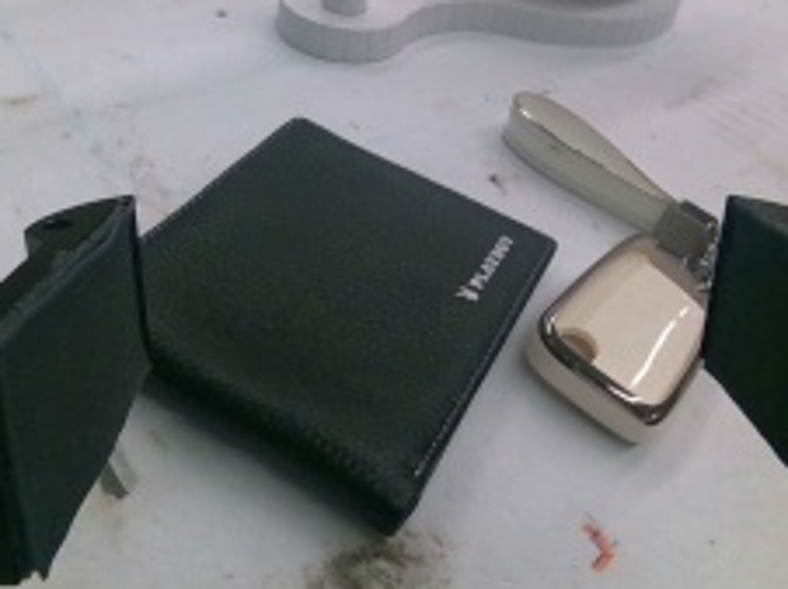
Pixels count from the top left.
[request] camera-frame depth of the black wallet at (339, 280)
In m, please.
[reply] 0.207 m.
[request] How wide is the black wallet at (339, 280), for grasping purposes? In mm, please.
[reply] 97 mm.
